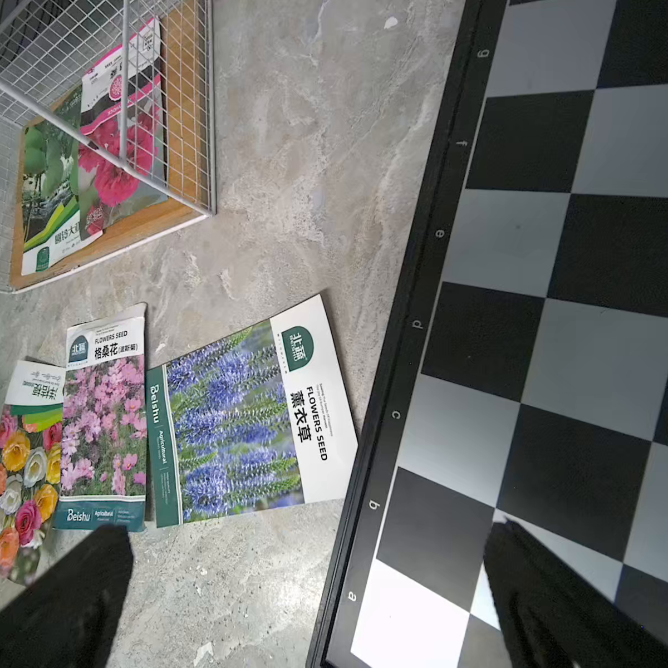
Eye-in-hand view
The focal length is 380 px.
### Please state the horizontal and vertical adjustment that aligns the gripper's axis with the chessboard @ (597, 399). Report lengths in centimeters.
Right: 10.8 cm / up: 0.4 cm.

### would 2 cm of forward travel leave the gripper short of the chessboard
Yes.

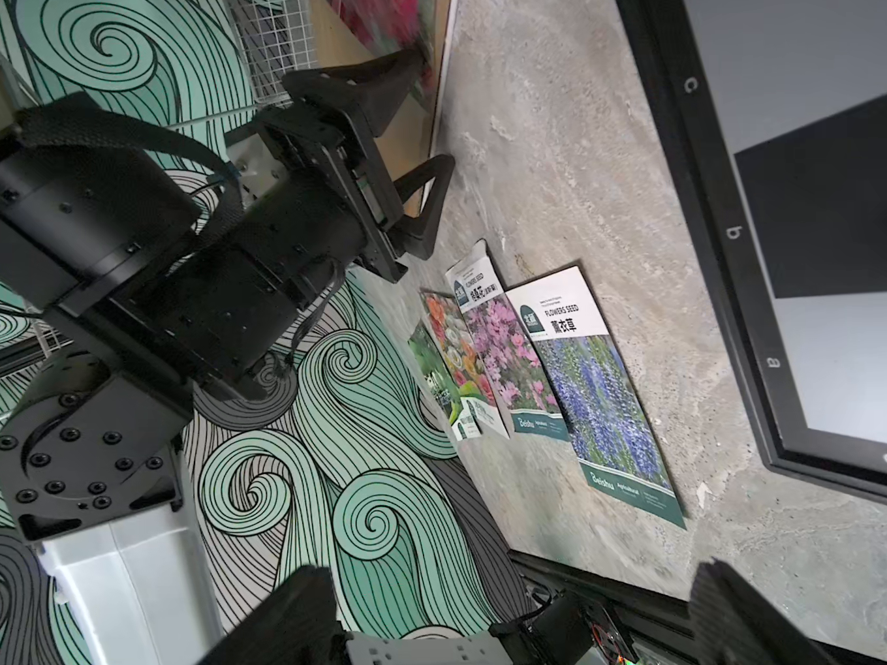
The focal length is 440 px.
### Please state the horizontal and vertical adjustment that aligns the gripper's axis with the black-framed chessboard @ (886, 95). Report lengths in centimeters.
Right: 7.6 cm / up: 8.9 cm.

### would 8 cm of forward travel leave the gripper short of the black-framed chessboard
No.

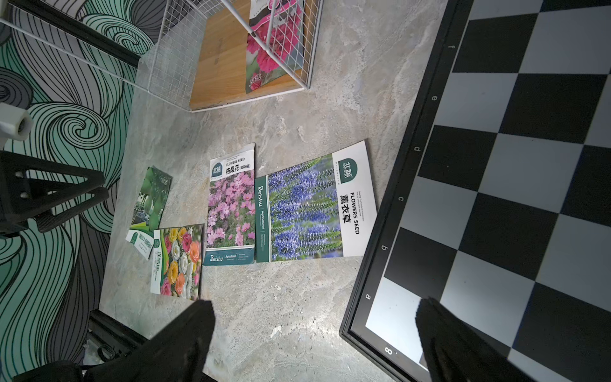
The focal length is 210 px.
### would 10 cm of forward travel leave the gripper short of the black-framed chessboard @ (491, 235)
No.

